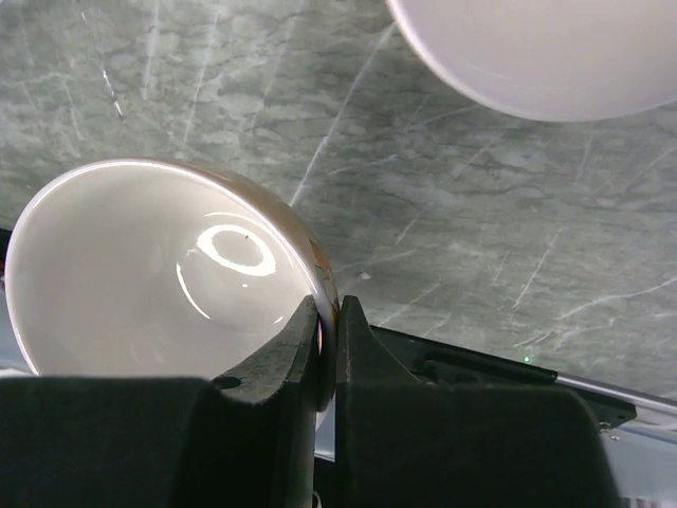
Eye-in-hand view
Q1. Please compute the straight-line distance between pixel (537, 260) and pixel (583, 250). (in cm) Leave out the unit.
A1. 2.8

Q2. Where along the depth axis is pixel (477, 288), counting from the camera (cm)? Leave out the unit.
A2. 30.9

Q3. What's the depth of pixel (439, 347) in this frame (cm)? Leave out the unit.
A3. 38.9

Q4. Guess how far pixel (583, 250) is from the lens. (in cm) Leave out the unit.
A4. 25.6

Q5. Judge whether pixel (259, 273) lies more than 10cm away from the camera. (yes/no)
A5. Yes.

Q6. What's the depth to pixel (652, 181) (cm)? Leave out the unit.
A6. 21.0

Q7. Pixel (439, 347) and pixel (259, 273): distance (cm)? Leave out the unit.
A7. 25.5

